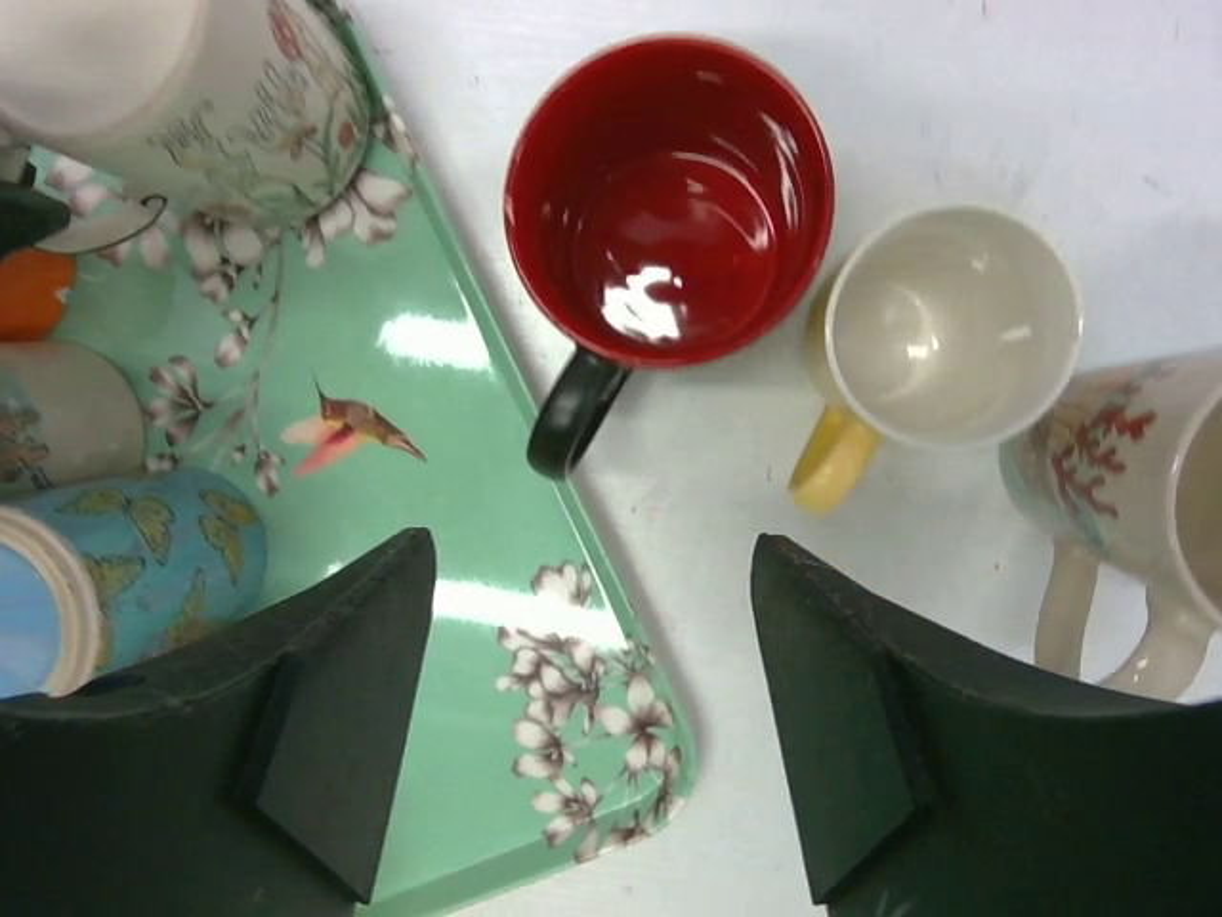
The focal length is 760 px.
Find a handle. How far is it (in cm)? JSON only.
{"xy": [575, 409], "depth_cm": 25.8}
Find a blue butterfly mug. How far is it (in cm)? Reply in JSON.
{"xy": [121, 568], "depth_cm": 28.1}
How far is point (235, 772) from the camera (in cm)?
7.1
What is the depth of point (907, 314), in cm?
33.6
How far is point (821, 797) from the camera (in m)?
0.106
